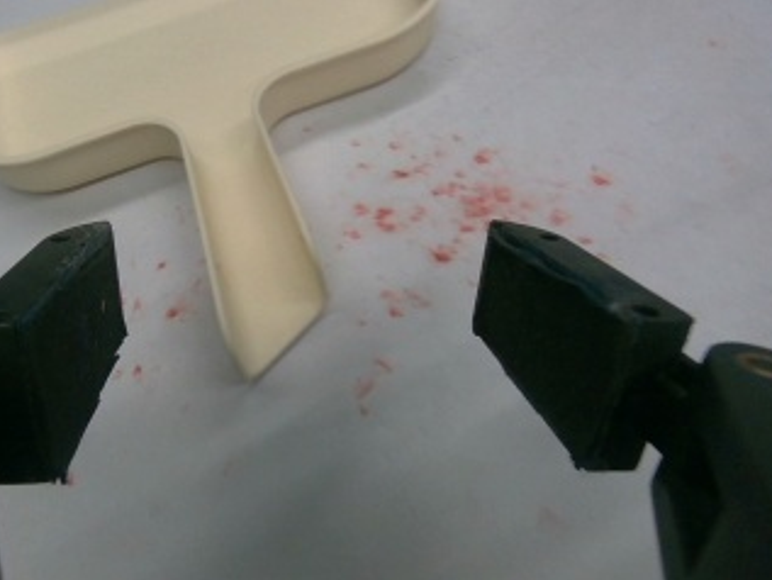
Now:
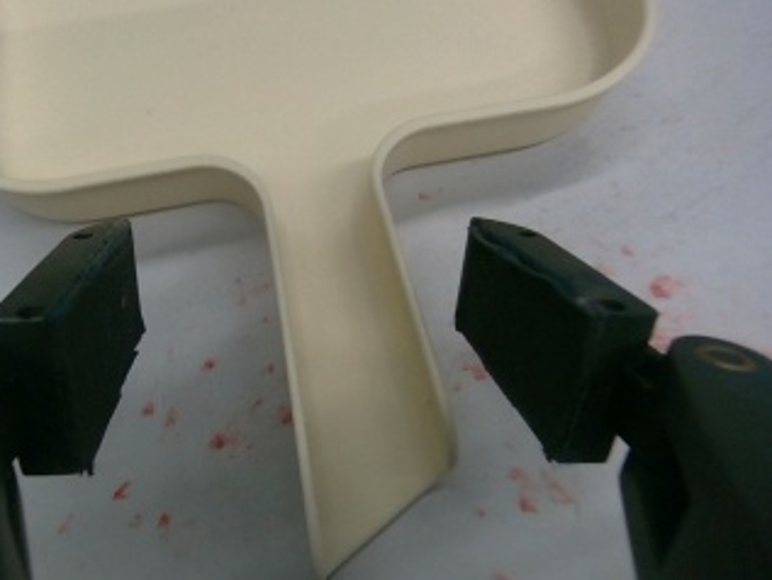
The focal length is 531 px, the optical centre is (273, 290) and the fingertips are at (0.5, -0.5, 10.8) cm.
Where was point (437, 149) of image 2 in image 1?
[310, 92]
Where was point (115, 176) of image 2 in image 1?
[77, 141]
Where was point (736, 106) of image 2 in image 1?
[530, 29]
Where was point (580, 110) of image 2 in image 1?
[410, 42]
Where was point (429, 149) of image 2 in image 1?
[304, 93]
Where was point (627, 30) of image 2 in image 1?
out of view
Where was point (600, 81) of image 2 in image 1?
[418, 12]
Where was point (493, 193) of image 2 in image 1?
[356, 118]
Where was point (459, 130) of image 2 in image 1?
[316, 72]
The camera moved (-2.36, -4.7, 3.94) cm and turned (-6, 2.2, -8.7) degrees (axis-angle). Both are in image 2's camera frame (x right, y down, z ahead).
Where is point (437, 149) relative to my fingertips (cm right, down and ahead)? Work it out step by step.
Same point in image 1: (310, 92)
Lens distortion: small
Corrected for the turn = (310, 92) rotated by (6, -2.2, 8.7) degrees = (326, 34)
Parallax in y = 34 − 149 = -115 px
Pixels from centre = 34 − 290 = -256 px
Depth = (focal length × move down − pixels from centre × move ahead) / parallax = (531 × (-4.7) − (-256) × 3.94) / (-115) = (-2495.7 − (-1008.64)) / (-115) = -1487.06 / (-115) = 12.9 cm
Right of the camera = (x − centre x) × depth / focal length = (437 − 273) × 12.9 / 531 = 4.0 cm
Down from the camera = (y − centre y) × depth / focal length = (149 − 290) × 12.9 / 531 = -3.4 cm
From the fingertips = (right, down, depth) − fingertips = (4.0, -3.4, 12.9) − (0.5, -0.5, 10.8) = (3.5, -2.9, 2.1) cm
Between the fingers? no
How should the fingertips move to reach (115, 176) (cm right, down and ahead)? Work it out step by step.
Same point in image 1: (77, 141)
Lens distortion: small
Corrected for the turn = (77, 141) rotated by (6, -2.2, 8.7) degrees = (76, 45)
Parallax in y = 45 − 176 = -131 px
Pixels from centre = 45 − 290 = -245 px
Depth = (focal length × move down − pixels from centre × move ahead) / parallax = (531 × (-4.7) − (-245) × 3.94) / (-131) = (-2495.7 − (-965.3)) / (-131) = -1530.4 / (-131) = 11.7 cm
Right of the camera = (x − centre x) × depth / focal length = (115 − 273) × 11.7 / 531 = -3.5 cm
Down from the camera = (y − centre y) × depth / focal length = (176 − 290) × 11.7 / 531 = -2.5 cm
From the fingertips = (right, down, depth) − fingertips = (-3.5, -2.5, 11.7) − (0.5, -0.5, 10.8) = (-4.0, -2.0, 0.9) cm
Between the fingers? no
